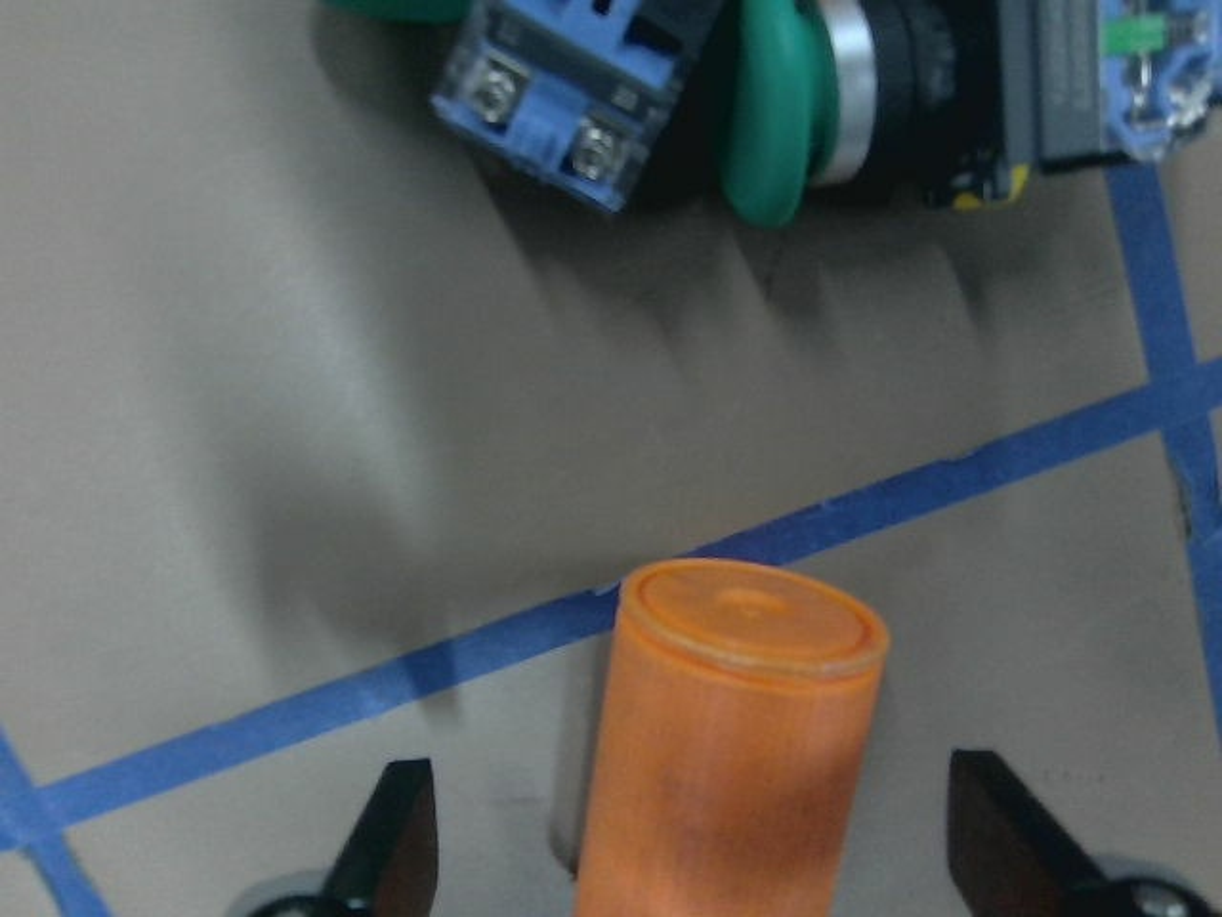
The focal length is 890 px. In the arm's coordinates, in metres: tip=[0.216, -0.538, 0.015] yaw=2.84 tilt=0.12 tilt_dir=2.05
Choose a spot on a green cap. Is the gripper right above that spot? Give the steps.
Green cap: pixel (774, 104)
Spot straight below the gripper: (685, 779)
Error right in the picture ≈ 0.011 m
Error up in the picture ≈ 0.112 m
Picture right, in the arm's axes = (cos(yaw), sin(yaw)) = (cos(2.84), sin(2.84)) = (-0.955, 0.297)
Picture up, in the arm's axes = (-sin(yaw), cos(yaw)) = (-0.297, -0.955)
Move = error right · picture right + error up · picture up = 0.011 · (-0.955, 0.297) + 0.112 · (-0.297, -0.955) = (-0.044, -0.104) m
New position = tip + move = (0.216, -0.538) + (-0.044, -0.104) = (0.172, -0.642) m
Distance to move = √((-0.044)² + (-0.104)²) = 0.113 m
Lined up (within 0.02 m)? 0.113 ≥ 0.02, so no
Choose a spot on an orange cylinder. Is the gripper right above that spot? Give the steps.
Orange cylinder: pixel (734, 746)
Spot straight below the gripper: (685, 779)
Error right in the picture ≈ 0.004 m
Error up in the picture ≈ 0.017 m
Picture right, in the arm's axes = (cos(yaw), sin(yaw)) = (cos(2.84), sin(2.84)) = (-0.955, 0.297)
Picture up, in the arm's axes = (-sin(yaw), cos(yaw)) = (-0.297, -0.955)
Move = error right · picture right + error up · picture up = 0.004 · (-0.955, 0.297) + 0.017 · (-0.297, -0.955) = (-0.009, -0.015) m
New position = tip + move = (0.216, -0.538) + (-0.009, -0.015) = (0.207, -0.553) m
Distance to move = √((-0.009)² + (-0.015)²) = 0.017 m
Lined up (within 0.02 m)? 0.017 < 0.02, so yes
